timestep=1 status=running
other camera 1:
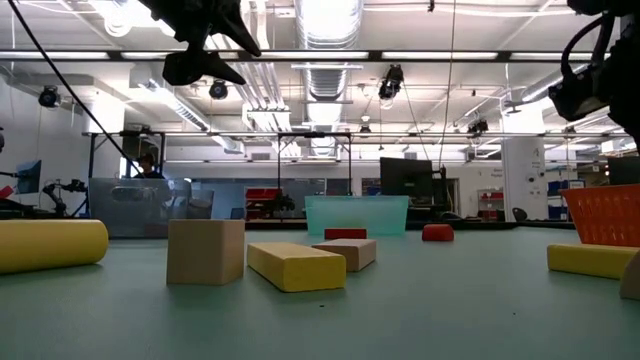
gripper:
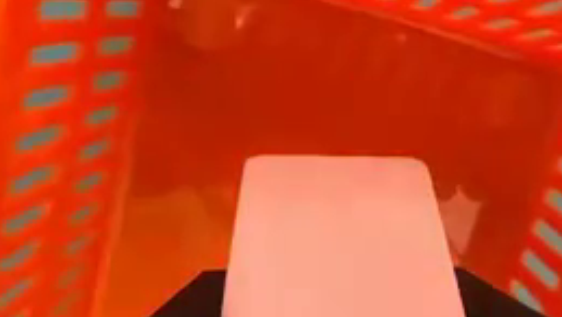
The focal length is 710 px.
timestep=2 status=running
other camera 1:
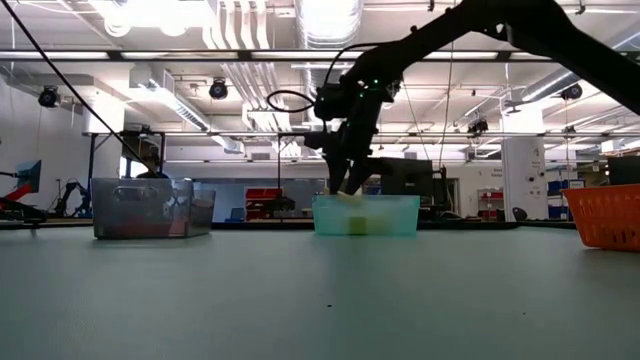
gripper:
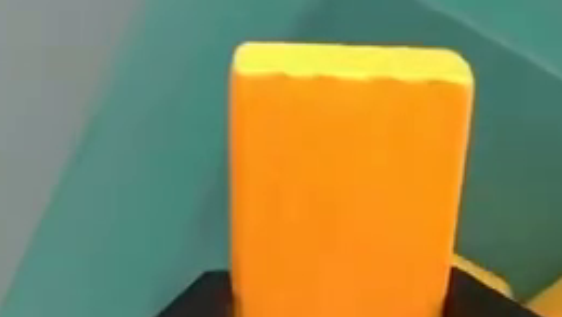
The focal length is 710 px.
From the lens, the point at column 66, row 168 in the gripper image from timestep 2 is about 19 cm away.
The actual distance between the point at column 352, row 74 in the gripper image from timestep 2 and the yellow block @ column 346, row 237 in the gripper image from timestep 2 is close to 2 cm.
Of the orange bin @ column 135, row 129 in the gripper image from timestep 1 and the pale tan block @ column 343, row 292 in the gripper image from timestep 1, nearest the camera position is the pale tan block.
